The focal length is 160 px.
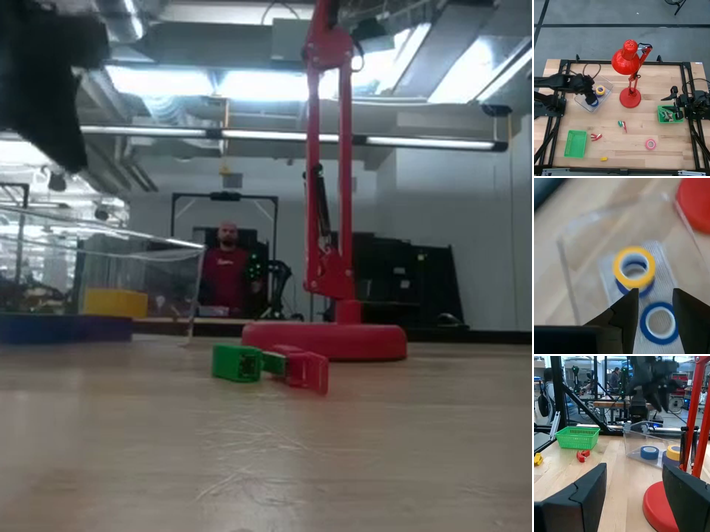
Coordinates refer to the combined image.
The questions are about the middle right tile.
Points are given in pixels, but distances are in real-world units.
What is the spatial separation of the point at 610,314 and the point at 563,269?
258 mm

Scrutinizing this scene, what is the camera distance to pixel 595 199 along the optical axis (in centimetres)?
33.6

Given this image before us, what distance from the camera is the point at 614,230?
0.313 m

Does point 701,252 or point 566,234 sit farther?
point 566,234

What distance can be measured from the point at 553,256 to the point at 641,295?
0.184 metres

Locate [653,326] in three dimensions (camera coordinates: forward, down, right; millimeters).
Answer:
(256, 100, 52)

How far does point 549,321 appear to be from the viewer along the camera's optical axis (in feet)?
0.934

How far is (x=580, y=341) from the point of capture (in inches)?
1.46

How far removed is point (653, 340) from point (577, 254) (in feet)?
0.664

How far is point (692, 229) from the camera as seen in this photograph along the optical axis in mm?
290

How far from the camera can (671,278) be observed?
0.897 feet

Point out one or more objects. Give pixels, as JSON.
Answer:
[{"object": "yellow ring-shaped tape roll", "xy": [634, 266]}, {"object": "blue ring-shaped tape roll", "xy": [659, 324]}]

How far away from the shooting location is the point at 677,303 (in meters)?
0.089

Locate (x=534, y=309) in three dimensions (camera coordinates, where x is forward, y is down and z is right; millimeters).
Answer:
(293, 77, -151)

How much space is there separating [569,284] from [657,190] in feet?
0.833

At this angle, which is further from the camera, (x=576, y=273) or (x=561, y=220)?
(x=561, y=220)

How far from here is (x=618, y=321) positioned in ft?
0.201

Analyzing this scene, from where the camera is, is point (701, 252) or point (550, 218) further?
point (550, 218)
